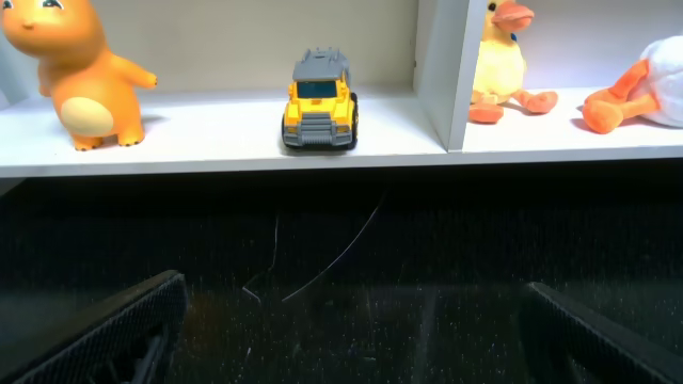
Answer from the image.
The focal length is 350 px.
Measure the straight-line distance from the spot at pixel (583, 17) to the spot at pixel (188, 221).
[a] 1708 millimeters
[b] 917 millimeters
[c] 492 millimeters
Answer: [c]
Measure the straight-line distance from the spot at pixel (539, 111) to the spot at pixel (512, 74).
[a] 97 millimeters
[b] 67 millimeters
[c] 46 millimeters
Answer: [c]
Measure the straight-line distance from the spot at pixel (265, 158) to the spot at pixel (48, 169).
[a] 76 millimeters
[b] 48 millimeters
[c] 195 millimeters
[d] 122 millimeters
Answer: [c]
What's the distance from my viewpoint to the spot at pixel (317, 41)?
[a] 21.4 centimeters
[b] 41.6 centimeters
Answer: [b]
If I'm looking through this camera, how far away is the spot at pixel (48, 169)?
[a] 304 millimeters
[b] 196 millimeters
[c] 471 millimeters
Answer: [a]
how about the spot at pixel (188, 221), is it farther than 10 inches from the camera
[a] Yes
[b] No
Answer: [a]
